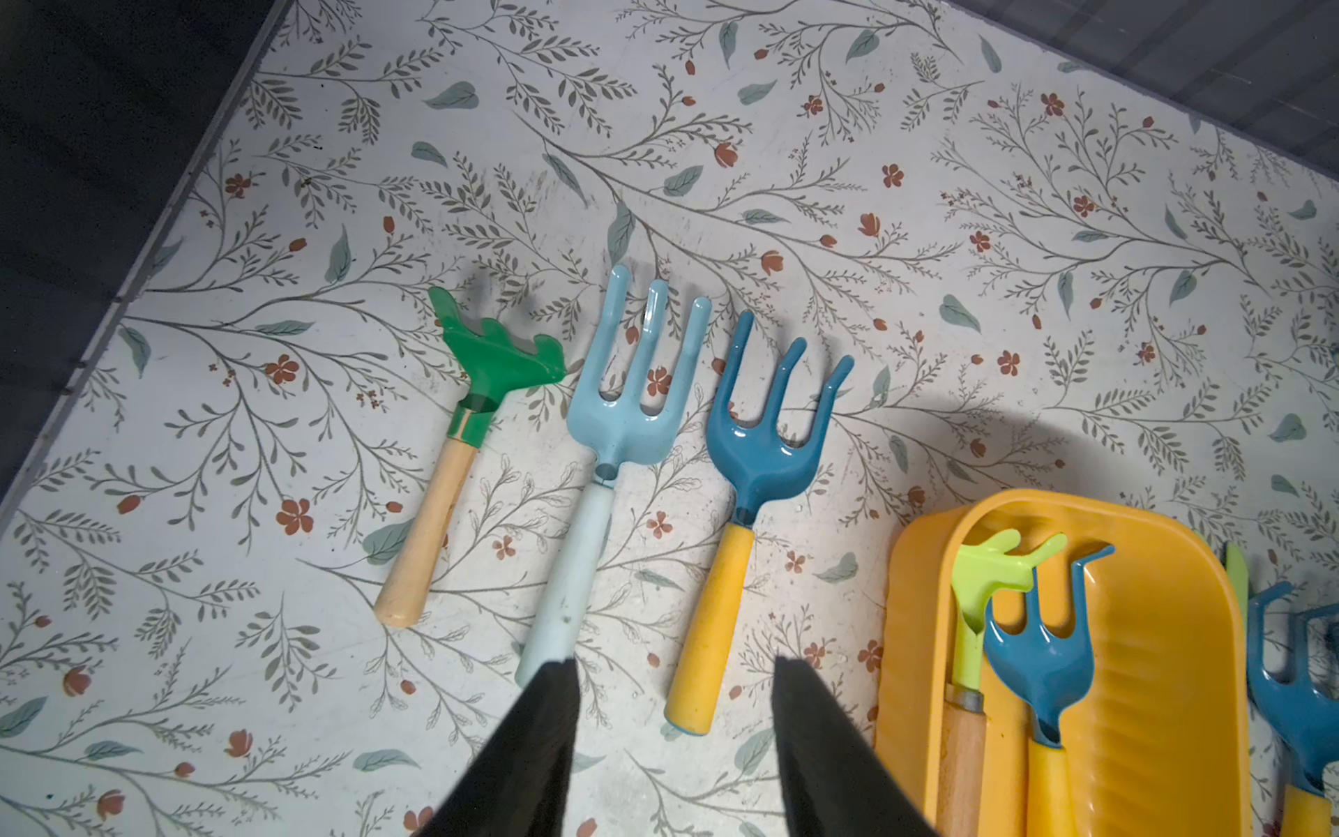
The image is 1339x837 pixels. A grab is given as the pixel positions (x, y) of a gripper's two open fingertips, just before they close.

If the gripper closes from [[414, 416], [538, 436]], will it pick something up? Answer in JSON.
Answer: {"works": true}

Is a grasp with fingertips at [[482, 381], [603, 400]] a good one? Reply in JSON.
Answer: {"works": false, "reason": "misses"}

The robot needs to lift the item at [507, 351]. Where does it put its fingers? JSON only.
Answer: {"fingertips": [[425, 454], [502, 465]]}

